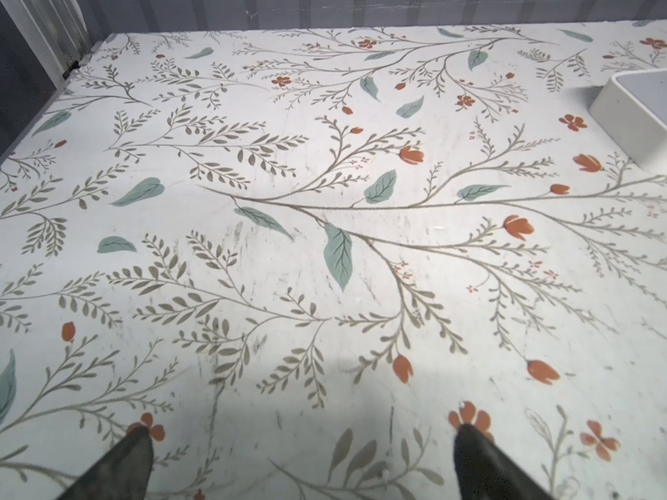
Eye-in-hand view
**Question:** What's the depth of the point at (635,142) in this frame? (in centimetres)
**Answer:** approx. 21.9 centimetres

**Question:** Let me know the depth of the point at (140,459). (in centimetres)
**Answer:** approx. 8.2 centimetres

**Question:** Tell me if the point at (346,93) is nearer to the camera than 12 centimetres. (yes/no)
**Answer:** no

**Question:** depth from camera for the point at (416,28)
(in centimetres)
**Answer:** approx. 32.2 centimetres

